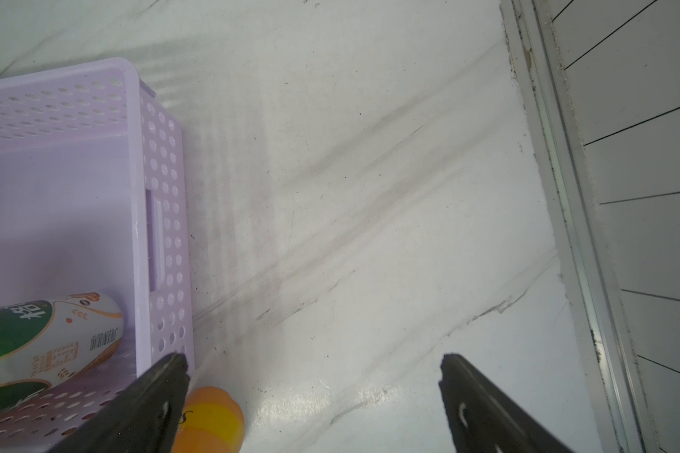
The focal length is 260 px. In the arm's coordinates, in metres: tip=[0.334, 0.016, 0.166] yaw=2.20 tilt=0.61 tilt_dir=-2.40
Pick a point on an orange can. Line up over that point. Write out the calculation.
Orange can: pixel (212, 422)
Spot straight below the gripper: (327, 301)
Error right in the image: about -0.087 m
Error up in the image: about -0.081 m
Image right, in the arm's axes = (cos(yaw), sin(yaw)) = (cos(2.20), sin(2.20)) = (-0.589, 0.808)
Image up, in the arm's axes = (-sin(yaw), cos(yaw)) = (-0.808, -0.589)
Move = error right * image right + error up * image up = -0.087 * (-0.589, 0.808) + (-0.081) * (-0.808, -0.589) = (0.117, -0.023) m
New position = tip + move = (0.334, 0.016) + (0.117, -0.023) = (0.451, -0.007) m
Length of the move = sqrt(0.117^2 + (-0.023)^2) = 0.119 m
Lined up to begin with (within 0.02 m)? 0.119 >= 0.02, so no
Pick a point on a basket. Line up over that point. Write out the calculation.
Basket: pixel (66, 174)
Spot straight below the gripper: (327, 301)
Error right in the image: about -0.274 m
Error up in the image: about 0.116 m
Image right, in the arm's axes = (cos(yaw), sin(yaw)) = (cos(2.20), sin(2.20)) = (-0.589, 0.808)
Image up, in the arm's axes = (-sin(yaw), cos(yaw)) = (-0.808, -0.589)
Move = error right * image right + error up * image up = -0.274 * (-0.589, 0.808) + 0.116 * (-0.808, -0.589) = (0.068, -0.290) m
New position = tip + move = (0.334, 0.016) + (0.068, -0.290) = (0.402, -0.274) m
Length of the move = sqrt(0.068^2 + (-0.290)^2) = 0.298 m
Lined up to begin with (within 0.02 m)? 0.298 >= 0.02, so no
